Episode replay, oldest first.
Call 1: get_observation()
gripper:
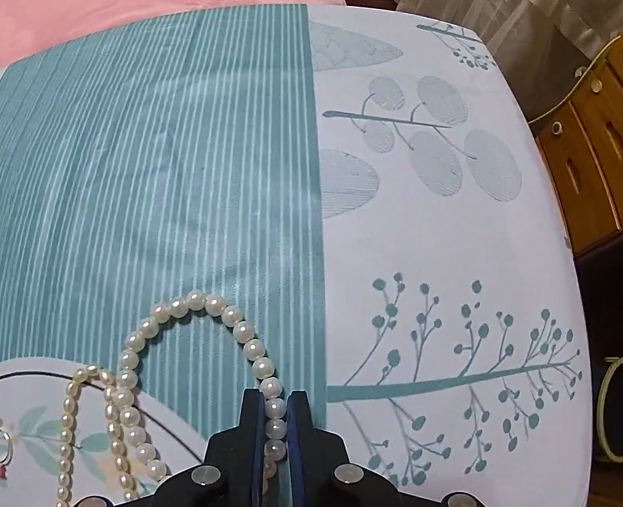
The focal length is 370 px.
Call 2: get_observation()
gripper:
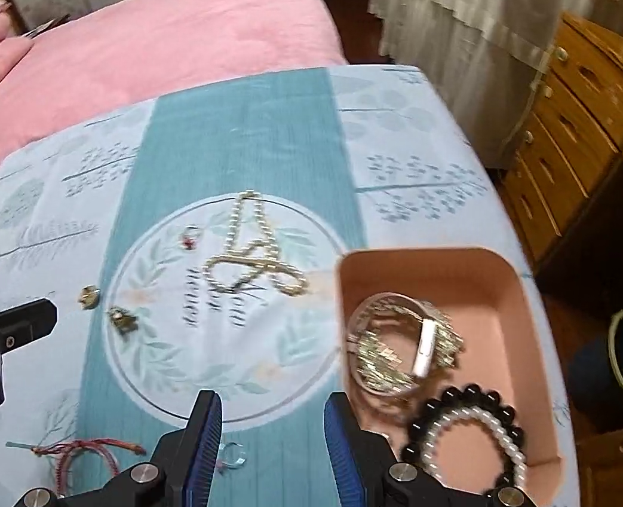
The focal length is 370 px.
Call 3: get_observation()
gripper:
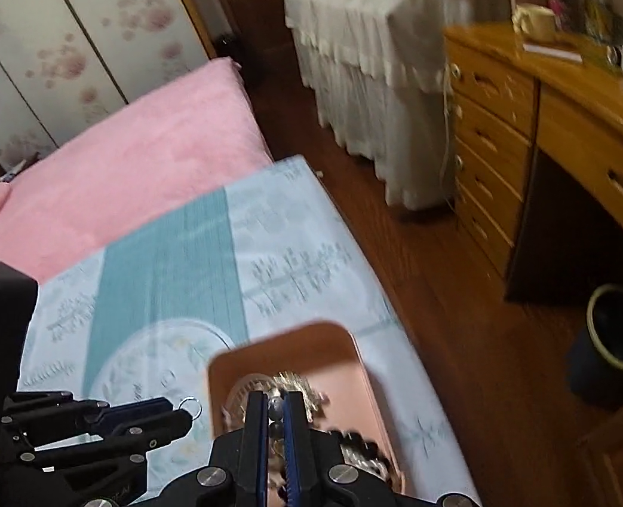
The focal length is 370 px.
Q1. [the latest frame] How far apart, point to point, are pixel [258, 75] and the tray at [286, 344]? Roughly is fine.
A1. ~3.33 m.

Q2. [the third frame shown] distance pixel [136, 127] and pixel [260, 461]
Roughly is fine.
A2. ~1.69 m.

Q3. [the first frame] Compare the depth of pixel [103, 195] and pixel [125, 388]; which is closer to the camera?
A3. Pixel [125, 388].

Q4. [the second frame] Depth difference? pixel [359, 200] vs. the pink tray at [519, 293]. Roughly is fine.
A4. ~0.10 m.

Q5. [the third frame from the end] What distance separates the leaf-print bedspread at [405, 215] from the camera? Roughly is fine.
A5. ~0.16 m.

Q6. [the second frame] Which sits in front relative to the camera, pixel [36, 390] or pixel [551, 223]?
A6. Pixel [36, 390].

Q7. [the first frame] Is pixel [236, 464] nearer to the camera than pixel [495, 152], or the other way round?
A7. Pixel [236, 464].

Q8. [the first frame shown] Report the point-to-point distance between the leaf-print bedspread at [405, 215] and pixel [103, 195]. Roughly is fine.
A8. ~0.14 m.

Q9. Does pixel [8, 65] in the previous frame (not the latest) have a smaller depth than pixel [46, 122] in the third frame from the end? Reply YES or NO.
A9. NO.

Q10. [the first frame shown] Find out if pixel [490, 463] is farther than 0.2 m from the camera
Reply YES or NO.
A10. NO.

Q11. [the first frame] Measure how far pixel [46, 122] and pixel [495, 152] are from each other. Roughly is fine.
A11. ~0.25 m.

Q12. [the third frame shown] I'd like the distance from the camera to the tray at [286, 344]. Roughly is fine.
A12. ~0.32 m.

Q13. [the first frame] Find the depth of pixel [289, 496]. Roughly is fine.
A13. ~0.11 m.

